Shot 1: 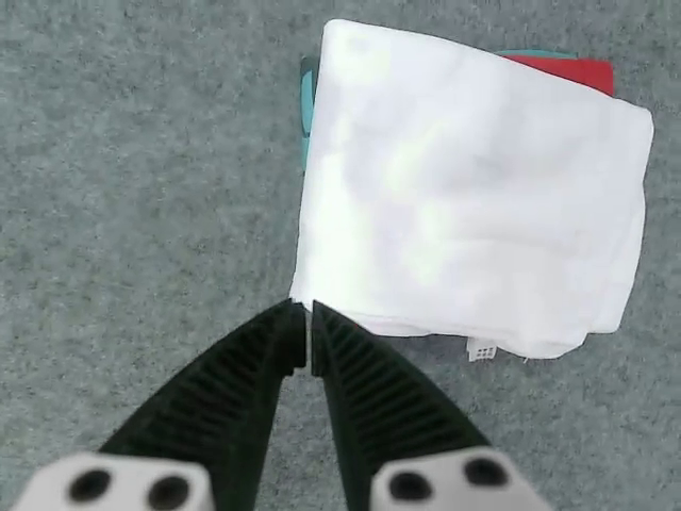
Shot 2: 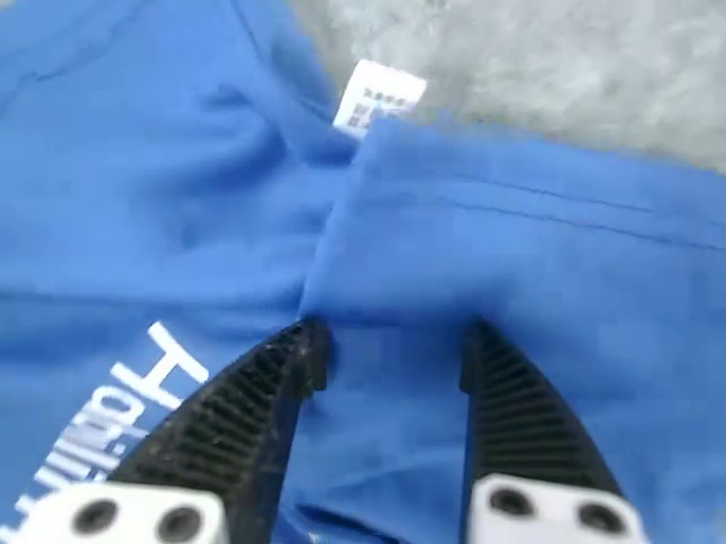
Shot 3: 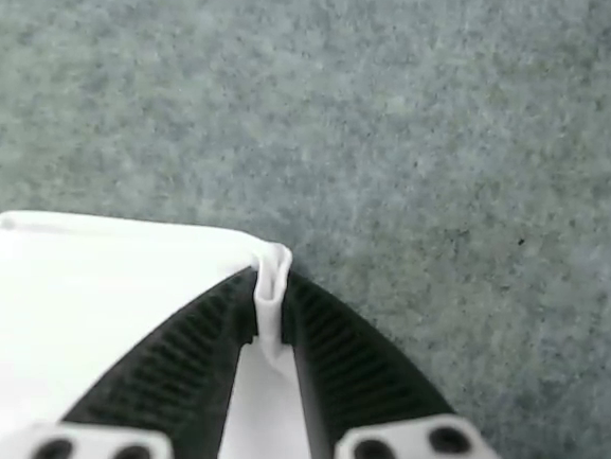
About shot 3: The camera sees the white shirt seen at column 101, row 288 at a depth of 12.0 cm.
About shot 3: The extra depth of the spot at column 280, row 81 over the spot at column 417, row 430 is 4.8 cm.
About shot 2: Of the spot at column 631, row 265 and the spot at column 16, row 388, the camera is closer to the spot at column 631, row 265.
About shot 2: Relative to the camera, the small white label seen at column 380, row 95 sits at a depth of 11.7 cm.
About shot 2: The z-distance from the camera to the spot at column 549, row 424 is 9.3 cm.
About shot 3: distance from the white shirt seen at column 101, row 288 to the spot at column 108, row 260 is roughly 0.7 cm
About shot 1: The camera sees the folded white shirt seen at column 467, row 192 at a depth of 22.8 cm.
